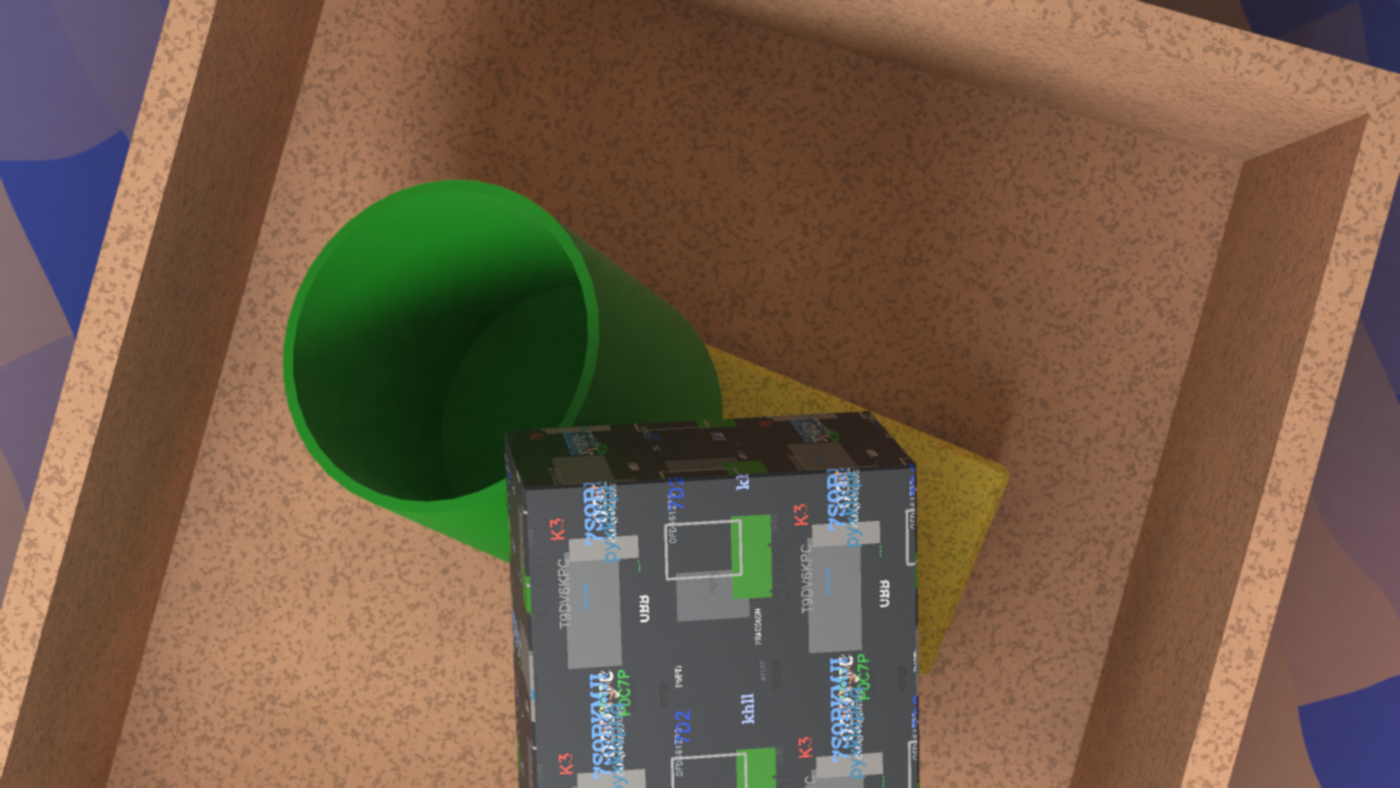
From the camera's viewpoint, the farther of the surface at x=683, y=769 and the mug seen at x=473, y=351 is the mug seen at x=473, y=351.
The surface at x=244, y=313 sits 897 mm from the camera.
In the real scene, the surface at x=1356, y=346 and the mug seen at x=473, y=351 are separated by 265 mm, point to point.
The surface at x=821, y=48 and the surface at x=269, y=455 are 206 mm apart.
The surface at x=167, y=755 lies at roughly 898 mm from the camera.
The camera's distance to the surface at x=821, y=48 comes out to 897 mm.
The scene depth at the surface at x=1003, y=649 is 898 mm.
